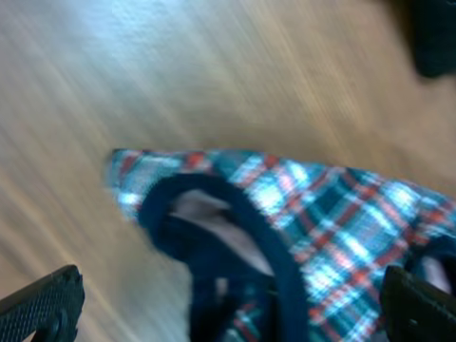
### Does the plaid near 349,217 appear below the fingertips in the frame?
no

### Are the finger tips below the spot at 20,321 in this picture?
no

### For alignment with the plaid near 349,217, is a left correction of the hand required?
no

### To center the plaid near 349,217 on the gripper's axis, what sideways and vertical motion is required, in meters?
right by 0.079 meters, down by 0.048 meters

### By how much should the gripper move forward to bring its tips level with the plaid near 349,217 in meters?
0.105 meters

